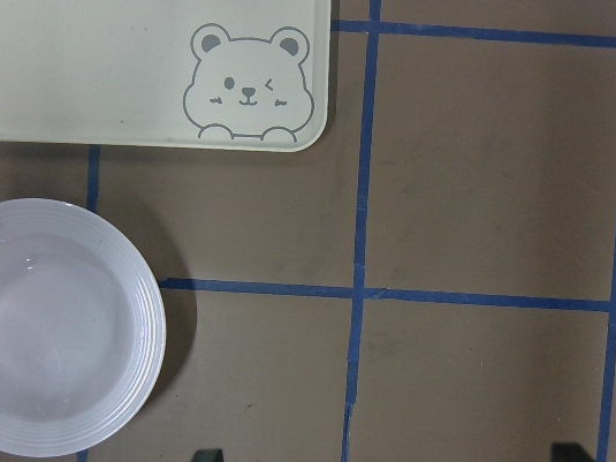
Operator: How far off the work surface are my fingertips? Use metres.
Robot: 0.332
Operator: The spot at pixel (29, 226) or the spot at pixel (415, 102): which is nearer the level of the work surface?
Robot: spot at pixel (415, 102)
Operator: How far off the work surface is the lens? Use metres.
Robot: 0.489
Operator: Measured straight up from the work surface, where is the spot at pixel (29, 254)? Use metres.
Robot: 0.019
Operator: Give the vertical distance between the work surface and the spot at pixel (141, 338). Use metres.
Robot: 0.029
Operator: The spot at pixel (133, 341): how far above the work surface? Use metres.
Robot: 0.026
